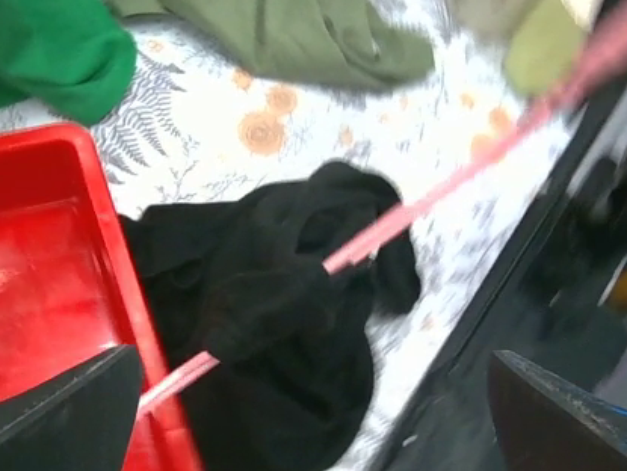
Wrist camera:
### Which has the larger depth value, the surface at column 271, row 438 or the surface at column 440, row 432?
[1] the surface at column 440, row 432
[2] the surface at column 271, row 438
1

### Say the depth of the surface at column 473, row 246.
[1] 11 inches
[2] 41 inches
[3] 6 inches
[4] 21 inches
4

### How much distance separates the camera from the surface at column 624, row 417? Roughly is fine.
4 inches

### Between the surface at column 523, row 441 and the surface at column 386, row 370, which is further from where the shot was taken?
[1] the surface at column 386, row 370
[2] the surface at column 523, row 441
1

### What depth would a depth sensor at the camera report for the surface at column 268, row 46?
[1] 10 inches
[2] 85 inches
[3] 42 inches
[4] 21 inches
4

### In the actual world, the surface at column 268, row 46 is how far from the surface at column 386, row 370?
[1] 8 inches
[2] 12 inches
2

